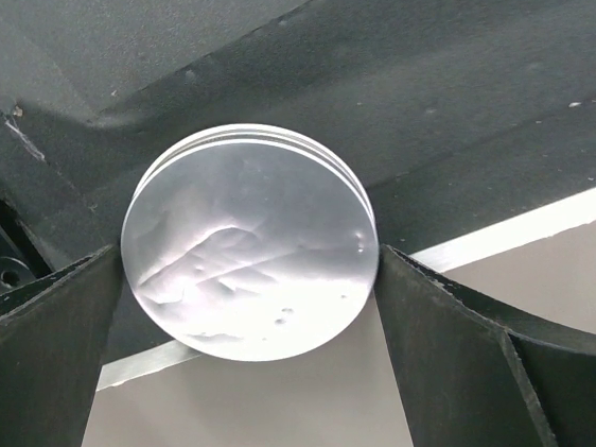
Tell me the sideways distance I'd have to cover to line up with the round silver lid. A rough figure will do. Use a full sentence.
The lateral shift required before the jaws line up with the round silver lid is 2 millimeters right.

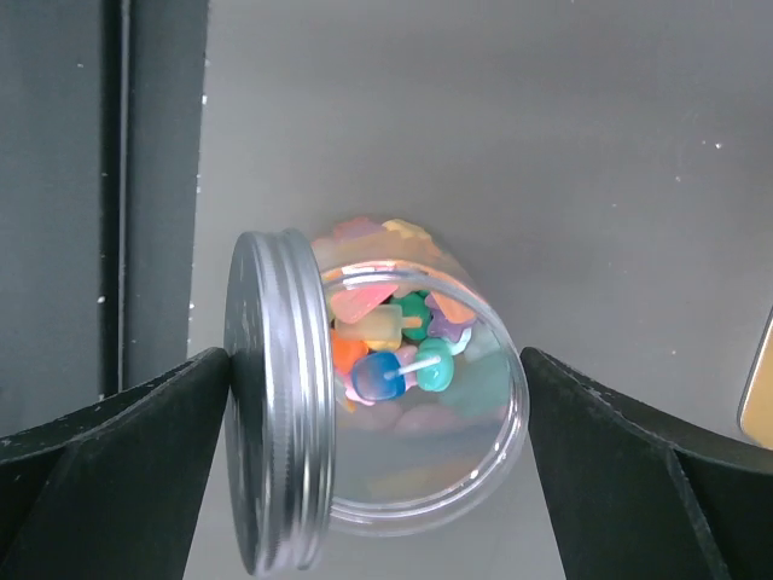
Tell me the sideways distance I'd have to cover to line up with the round silver lid. A rough figure will do. Use a full sentence.
The lateral shift required before the jaws line up with the round silver lid is 19 millimeters left.

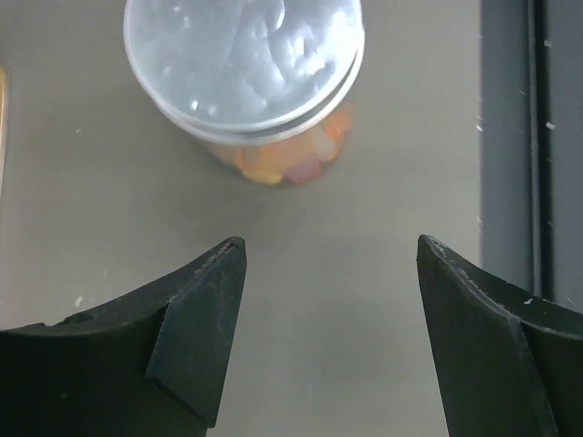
Tell me the sideways distance I'd have to cover to line up with the round silver lid. A rough figure will do. Use a full sentence.
The lateral shift required before the jaws line up with the round silver lid is 31 millimeters left.

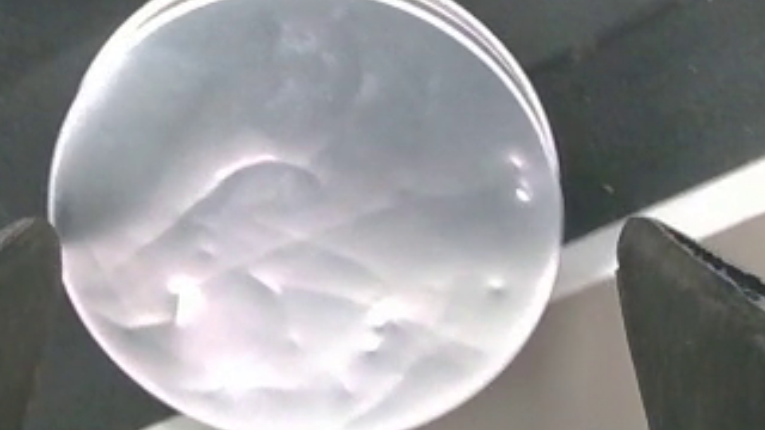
Tell me the sideways distance I'd have to cover to line up with the round silver lid. A rough figure will do. Use a full sentence.
The lateral shift required before the jaws line up with the round silver lid is 3 millimeters left.

